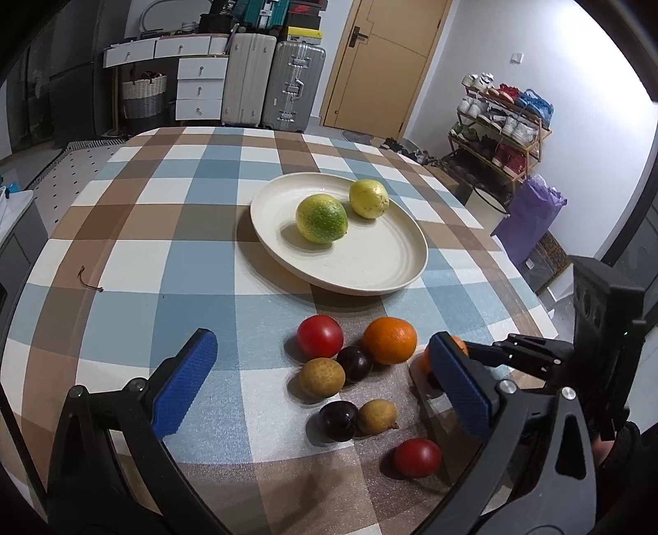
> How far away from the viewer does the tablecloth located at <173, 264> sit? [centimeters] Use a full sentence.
The tablecloth located at <173, 264> appears at a camera distance of 19.9 cm.
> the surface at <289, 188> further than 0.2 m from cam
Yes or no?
yes
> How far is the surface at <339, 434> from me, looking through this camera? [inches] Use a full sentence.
The distance from the camera to the surface at <339, 434> is 4.8 in.
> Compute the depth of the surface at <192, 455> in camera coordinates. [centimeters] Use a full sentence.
The surface at <192, 455> sits 10.1 cm from the camera.
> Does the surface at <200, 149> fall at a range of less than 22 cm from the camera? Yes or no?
no
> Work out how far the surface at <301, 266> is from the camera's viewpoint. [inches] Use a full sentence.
The camera sees the surface at <301, 266> at a depth of 9.2 in.
